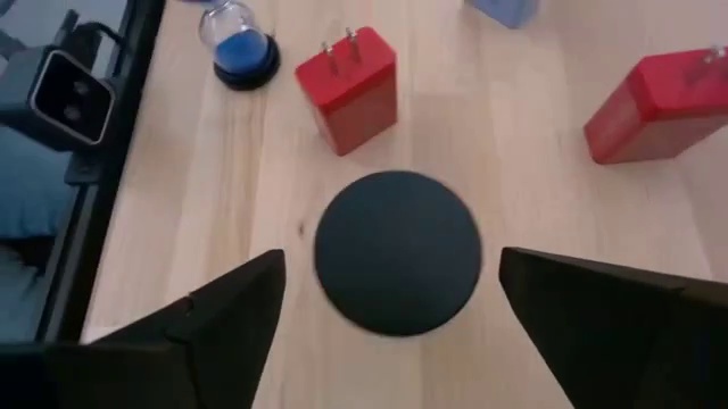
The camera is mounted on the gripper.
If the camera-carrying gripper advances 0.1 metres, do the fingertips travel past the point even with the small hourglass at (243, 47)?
nope
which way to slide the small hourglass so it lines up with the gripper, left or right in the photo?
right
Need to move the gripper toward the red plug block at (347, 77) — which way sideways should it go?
left
